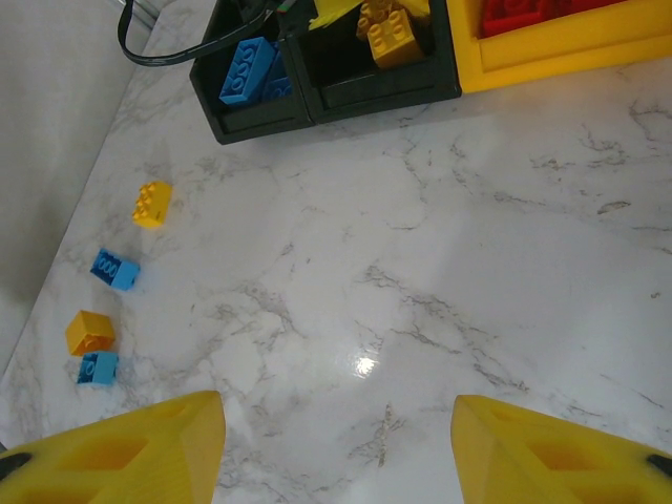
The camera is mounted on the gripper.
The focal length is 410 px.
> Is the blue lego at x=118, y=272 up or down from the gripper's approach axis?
Down
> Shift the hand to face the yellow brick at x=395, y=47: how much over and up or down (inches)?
Right 1.5 inches, up 3.3 inches
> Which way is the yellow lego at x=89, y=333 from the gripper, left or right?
Left
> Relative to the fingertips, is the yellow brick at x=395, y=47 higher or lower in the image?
Higher
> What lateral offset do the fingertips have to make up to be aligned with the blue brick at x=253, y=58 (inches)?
Left 3.2 inches
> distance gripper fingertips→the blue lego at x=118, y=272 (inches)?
16.4 inches
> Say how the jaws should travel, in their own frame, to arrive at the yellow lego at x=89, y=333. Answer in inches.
Left 10.1 inches, down 6.9 inches, forward 10.9 inches
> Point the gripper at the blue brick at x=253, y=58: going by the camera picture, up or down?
Up
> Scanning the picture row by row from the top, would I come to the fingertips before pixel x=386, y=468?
Yes
